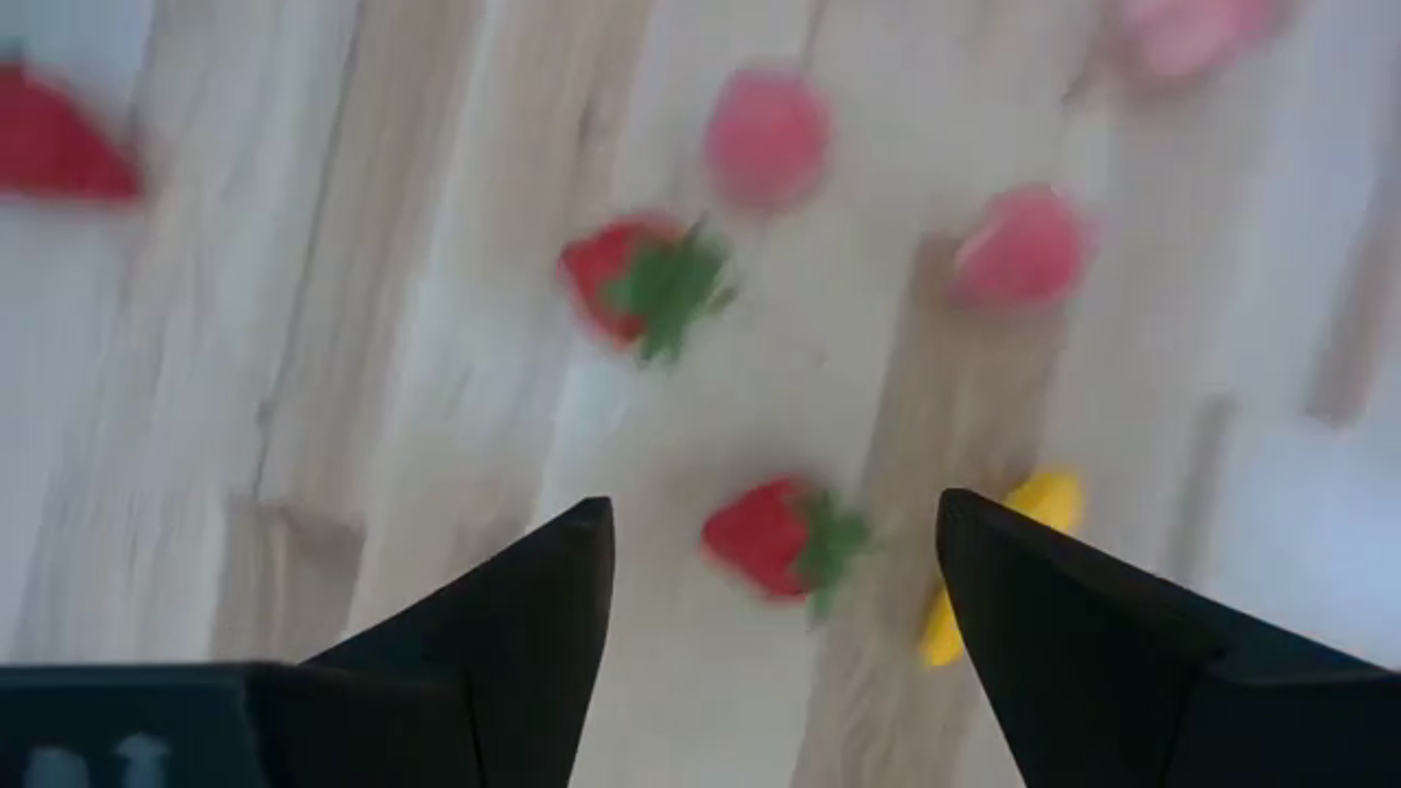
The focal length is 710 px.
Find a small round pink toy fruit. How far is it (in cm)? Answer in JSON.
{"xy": [771, 121], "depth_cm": 17.2}
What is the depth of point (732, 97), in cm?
19.4
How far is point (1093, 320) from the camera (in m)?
0.198
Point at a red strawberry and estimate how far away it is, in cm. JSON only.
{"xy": [60, 163], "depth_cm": 17.3}
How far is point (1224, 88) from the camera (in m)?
0.197
